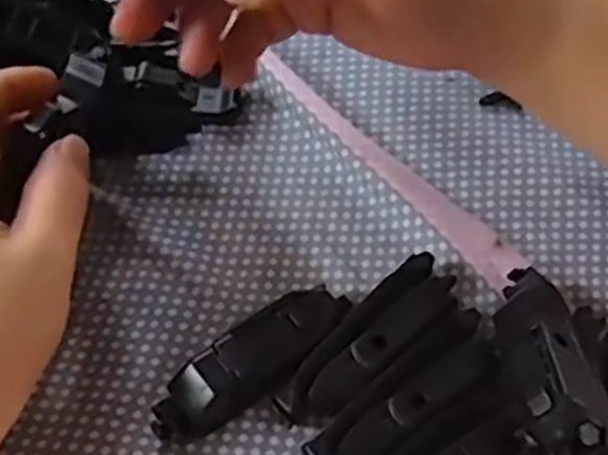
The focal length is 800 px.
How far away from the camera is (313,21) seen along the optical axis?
0.971ft

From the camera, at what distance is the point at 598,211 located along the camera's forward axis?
0.318 metres

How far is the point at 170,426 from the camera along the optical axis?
26.5 centimetres

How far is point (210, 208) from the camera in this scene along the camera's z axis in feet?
1.044

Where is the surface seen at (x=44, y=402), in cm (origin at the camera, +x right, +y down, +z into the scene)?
(-9.0, 6.1, 27.7)

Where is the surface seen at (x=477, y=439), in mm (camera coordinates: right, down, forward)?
(56, 68, 252)

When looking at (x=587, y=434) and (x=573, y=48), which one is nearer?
(x=587, y=434)

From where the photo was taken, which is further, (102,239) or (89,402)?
(102,239)

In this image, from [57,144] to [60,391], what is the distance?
0.282 ft

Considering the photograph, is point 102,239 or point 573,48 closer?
point 573,48

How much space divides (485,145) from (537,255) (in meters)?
0.053

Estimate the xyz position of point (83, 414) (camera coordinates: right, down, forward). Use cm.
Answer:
(-7.6, 6.5, 27.3)

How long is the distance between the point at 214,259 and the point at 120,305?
3.9 cm

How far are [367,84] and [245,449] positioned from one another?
16.5cm

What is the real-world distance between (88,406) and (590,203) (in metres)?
0.207

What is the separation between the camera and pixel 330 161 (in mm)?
327

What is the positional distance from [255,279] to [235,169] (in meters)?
0.051

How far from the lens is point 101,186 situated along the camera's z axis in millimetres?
318

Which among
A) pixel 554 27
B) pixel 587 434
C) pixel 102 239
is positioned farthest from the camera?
pixel 102 239

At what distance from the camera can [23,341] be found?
0.236 m

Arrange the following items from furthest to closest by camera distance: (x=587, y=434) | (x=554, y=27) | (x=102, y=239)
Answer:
(x=102, y=239) > (x=554, y=27) > (x=587, y=434)

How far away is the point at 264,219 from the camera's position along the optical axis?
1.037 ft

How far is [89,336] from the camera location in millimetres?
290
